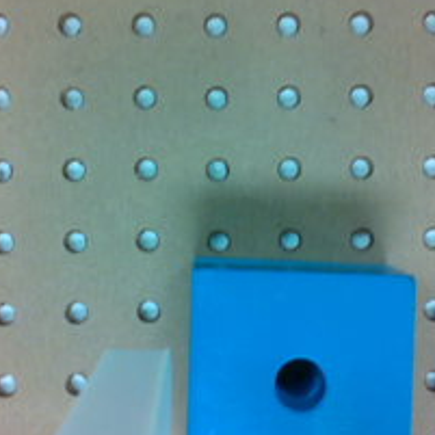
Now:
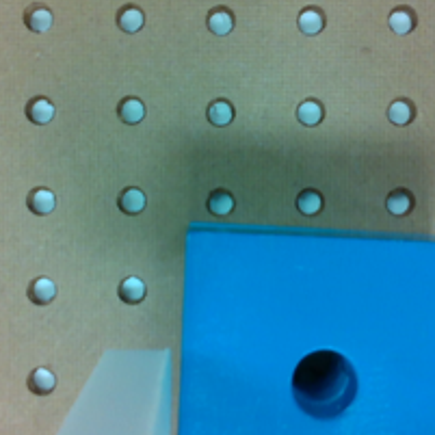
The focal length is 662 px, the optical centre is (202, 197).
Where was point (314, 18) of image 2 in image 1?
[291, 94]
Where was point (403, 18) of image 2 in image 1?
[362, 93]
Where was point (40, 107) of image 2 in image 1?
[73, 167]
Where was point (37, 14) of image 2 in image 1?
[71, 93]
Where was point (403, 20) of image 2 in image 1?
[362, 95]
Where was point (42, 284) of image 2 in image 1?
[76, 307]
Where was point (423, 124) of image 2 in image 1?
[379, 177]
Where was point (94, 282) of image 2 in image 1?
[118, 306]
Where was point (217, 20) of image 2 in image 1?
[214, 96]
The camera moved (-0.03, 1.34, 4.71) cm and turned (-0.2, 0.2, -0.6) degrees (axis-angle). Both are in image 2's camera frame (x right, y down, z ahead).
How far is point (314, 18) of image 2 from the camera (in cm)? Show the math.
Same point in image 1: (291, 94)
Lens distortion: small
Corrected for the turn = (291, 94) rotated by (0.2, -0.2, 0.6) degrees = (290, 93)
Parallax in y = 93 - 18 = 75 px
Pixels from centre = 93 - 197 = -104 px
Depth = (focal length * move down - pixels from centre * move ahead) / parallax = (662 * 1.34 - (-104) * 4.71) / 75 = (887.08 - (-489.84)) / 75 = 1376.92 / 75 = 18.4 cm
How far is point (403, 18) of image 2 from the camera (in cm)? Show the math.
Same point in image 1: (362, 93)
Lens distortion: small
Corrected for the turn = (362, 93) rotated by (0.2, -0.2, 0.6) degrees = (361, 92)
Parallax in y = 92 - 18 = 74 px
Pixels from centre = 92 - 197 = -105 px
Depth = (focal length * move down - pixels from centre * move ahead) / parallax = (662 * 1.34 - (-105) * 4.71) / 74 = (887.08 - (-494.55)) / 74 = 1381.63 / 74 = 18.7 cm
